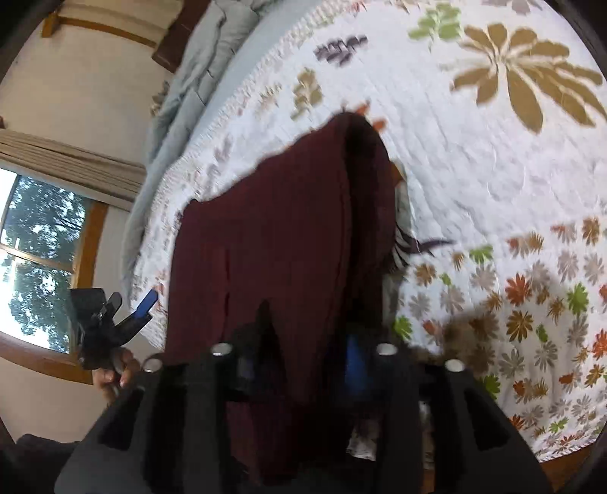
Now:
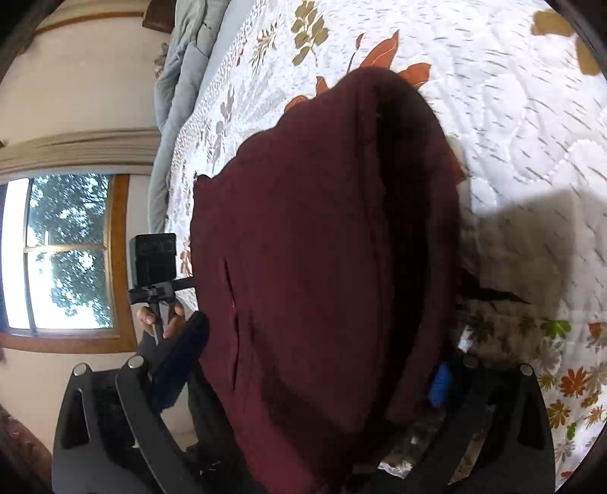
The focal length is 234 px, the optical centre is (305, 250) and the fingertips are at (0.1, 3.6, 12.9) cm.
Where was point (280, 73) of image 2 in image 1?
[280, 125]
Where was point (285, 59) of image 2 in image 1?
[285, 115]
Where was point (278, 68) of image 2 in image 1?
[278, 121]
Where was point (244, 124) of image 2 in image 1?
[242, 165]
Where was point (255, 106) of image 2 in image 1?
[254, 150]
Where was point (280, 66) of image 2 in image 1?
[280, 120]
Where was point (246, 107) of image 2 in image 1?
[245, 151]
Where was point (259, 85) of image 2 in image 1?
[260, 134]
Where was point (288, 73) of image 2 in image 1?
[286, 126]
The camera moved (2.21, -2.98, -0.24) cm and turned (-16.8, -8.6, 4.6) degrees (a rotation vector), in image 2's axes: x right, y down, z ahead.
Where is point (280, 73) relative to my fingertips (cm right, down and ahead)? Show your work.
In image 1: (280, 125)
Lens distortion: too large to triangulate
Depth ≈ 17.9 cm
Right of the camera ≈ -2.4 cm
Down from the camera ≈ -17.3 cm
Offset = (right, down, depth) − fingertips = (-2.4, -17.3, 17.9) − (0.1, 3.6, 12.9) = (-2.5, -20.9, 5.0) cm
Between the fingers? no
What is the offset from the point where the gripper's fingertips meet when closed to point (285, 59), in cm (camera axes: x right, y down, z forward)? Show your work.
In image 1: (285, 115)
Lens distortion: too large to triangulate
Depth ≈ 17.0 cm
Right of the camera ≈ -1.9 cm
Down from the camera ≈ -18.5 cm
Offset = (right, down, depth) − fingertips = (-1.9, -18.5, 17.0) − (0.1, 3.6, 12.9) = (-2.0, -22.1, 4.1) cm
Between the fingers? no
